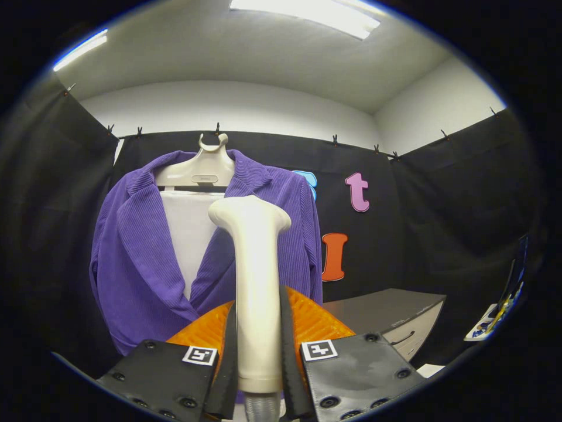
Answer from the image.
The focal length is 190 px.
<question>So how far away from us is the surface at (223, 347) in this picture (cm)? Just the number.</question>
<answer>6.1</answer>
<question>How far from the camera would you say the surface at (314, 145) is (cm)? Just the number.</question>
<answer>127.3</answer>
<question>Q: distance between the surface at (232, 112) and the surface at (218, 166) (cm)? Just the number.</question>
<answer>164.2</answer>
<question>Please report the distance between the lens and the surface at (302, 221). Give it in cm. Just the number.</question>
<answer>33.9</answer>
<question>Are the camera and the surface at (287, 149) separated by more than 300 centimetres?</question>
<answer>No.</answer>
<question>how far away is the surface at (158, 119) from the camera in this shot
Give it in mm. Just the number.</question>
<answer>1360</answer>
